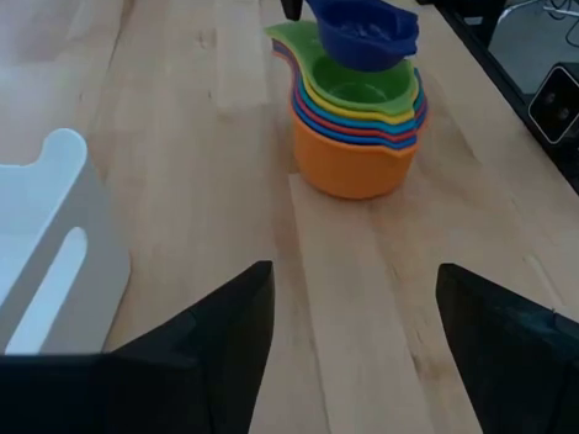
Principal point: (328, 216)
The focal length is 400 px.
Please provide the camera-relative position of the orange cup as an (x, y, z) triple in cm, using the convention x right, y down, z forward.

(1.6, -2.5, 23.1)

